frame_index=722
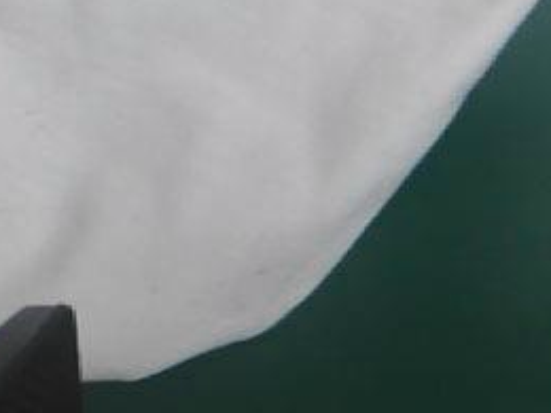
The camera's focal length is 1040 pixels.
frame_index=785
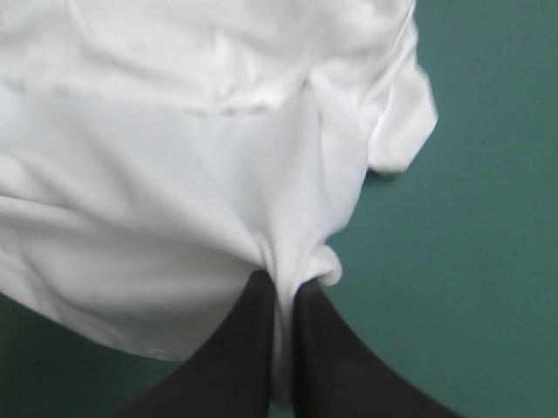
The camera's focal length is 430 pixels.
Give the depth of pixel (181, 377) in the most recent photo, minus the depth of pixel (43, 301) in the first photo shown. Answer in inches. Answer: -5.0
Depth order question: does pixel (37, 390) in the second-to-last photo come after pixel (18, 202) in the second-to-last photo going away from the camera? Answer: No.
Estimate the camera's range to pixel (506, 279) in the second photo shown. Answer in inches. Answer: 15.1
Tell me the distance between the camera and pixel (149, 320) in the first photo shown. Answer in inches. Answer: 8.0
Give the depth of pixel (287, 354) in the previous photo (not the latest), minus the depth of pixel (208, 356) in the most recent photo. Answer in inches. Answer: 5.4
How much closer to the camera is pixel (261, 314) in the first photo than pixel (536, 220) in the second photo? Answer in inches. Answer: 7.6
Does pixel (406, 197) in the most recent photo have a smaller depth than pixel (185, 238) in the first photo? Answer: No.
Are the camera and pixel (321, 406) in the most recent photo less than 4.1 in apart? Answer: Yes.
